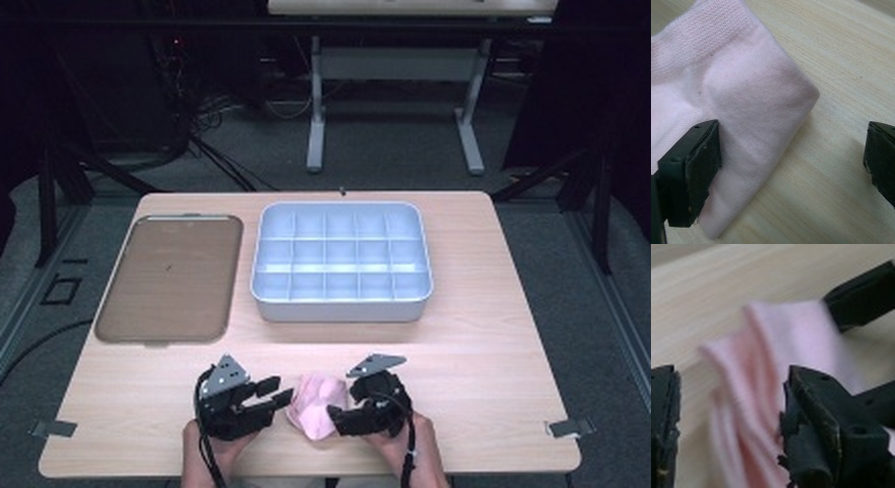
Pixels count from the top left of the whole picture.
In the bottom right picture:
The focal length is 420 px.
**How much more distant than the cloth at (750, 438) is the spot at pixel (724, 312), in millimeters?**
Approx. 78 millimetres.

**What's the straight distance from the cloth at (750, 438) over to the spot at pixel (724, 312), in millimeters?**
Approx. 95 millimetres.

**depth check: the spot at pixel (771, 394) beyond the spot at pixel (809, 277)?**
Nope.

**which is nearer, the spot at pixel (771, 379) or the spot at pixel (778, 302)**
The spot at pixel (771, 379).

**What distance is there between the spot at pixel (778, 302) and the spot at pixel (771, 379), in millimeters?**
Approx. 89 millimetres.

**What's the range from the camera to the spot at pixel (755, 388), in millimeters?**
Approx. 155 millimetres.

